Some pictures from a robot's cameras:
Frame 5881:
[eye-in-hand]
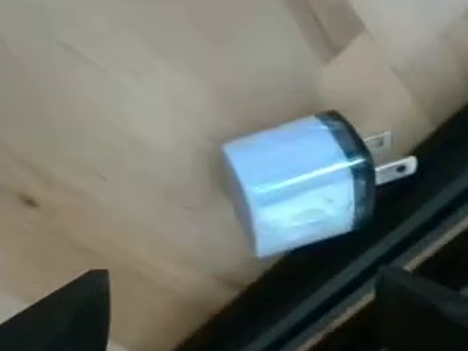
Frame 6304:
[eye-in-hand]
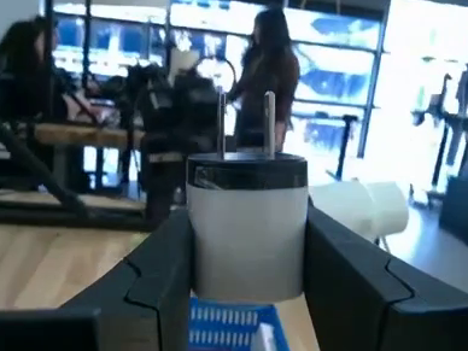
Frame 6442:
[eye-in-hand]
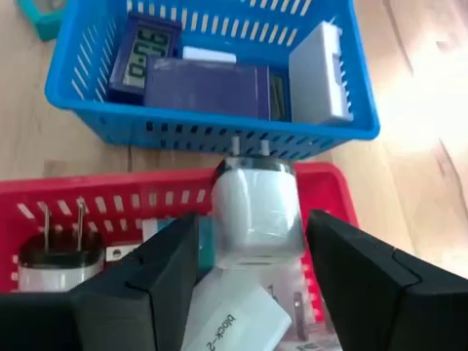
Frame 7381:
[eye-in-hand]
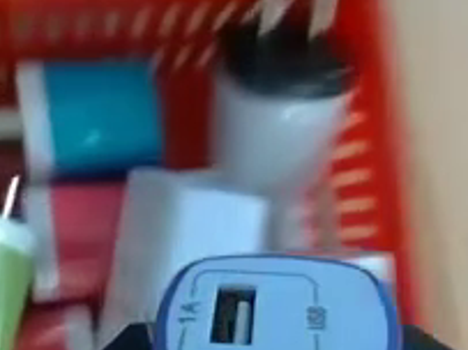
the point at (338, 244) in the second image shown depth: 84 millimetres
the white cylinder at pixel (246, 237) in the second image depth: 91 millimetres
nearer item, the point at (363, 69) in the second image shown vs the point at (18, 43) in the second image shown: the point at (18, 43) in the second image shown
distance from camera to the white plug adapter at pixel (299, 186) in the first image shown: 155 millimetres
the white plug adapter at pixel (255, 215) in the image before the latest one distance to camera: 100 millimetres
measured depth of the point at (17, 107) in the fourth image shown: 204 millimetres
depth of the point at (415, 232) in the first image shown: 185 millimetres
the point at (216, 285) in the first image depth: 205 millimetres
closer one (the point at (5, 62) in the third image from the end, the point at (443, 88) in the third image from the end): the point at (5, 62) in the third image from the end
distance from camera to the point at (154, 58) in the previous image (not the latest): 160 millimetres
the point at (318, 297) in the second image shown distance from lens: 91 millimetres
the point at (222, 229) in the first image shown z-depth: 190 millimetres
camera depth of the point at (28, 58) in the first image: 137 millimetres
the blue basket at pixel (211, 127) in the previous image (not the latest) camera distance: 146 millimetres
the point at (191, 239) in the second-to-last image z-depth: 88 millimetres
